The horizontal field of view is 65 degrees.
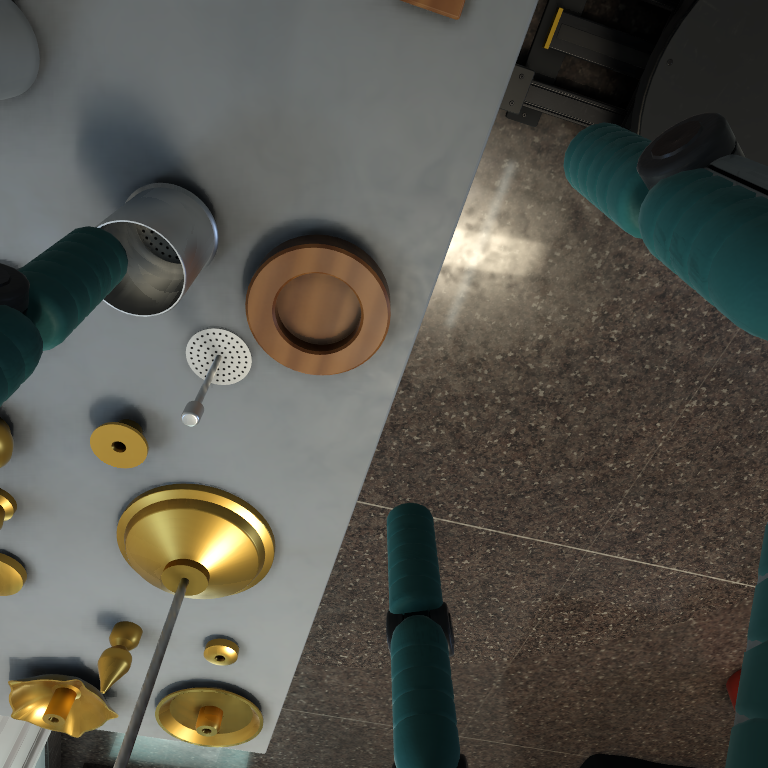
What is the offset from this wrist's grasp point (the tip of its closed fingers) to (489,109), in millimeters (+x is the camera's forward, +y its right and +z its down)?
(193, 68, -151)

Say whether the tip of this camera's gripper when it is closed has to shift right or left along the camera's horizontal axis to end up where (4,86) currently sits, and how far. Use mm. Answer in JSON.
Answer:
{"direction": "left", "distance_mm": 200}

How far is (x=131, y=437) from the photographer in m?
0.47

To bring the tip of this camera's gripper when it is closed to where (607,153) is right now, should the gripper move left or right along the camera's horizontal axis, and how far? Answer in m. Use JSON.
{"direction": "right", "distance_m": 0.049}

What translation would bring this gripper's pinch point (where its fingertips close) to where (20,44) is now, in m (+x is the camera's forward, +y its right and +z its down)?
(0.157, -0.192, -0.170)

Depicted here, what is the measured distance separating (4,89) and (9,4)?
4.6 centimetres

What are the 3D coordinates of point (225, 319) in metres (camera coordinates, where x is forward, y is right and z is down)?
(0.435, -0.115, -0.047)

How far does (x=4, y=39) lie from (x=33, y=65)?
0.096 ft

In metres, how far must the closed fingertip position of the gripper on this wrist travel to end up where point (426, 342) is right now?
1.17

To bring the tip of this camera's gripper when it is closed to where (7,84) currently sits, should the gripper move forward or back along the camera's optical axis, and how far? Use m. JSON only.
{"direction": "forward", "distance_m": 0.157}

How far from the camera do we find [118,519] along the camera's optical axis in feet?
1.78

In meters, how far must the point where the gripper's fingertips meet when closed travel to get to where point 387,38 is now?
0.25

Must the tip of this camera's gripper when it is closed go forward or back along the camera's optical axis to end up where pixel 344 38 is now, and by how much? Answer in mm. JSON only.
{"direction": "forward", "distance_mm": 173}

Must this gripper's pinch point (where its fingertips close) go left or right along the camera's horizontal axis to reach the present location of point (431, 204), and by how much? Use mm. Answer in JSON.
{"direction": "right", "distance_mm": 36}

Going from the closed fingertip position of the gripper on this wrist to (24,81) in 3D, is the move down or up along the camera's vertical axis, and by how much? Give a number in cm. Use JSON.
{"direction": "up", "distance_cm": 15.8}

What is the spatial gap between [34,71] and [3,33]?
0.03m

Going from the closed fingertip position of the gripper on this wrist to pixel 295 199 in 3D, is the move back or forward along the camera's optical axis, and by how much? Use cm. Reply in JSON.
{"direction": "forward", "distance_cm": 22.2}

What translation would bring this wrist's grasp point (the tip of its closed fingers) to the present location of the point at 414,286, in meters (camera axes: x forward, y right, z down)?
(0.255, 0.026, -0.055)

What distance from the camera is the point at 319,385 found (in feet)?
1.53

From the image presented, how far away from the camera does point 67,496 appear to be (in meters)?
0.53
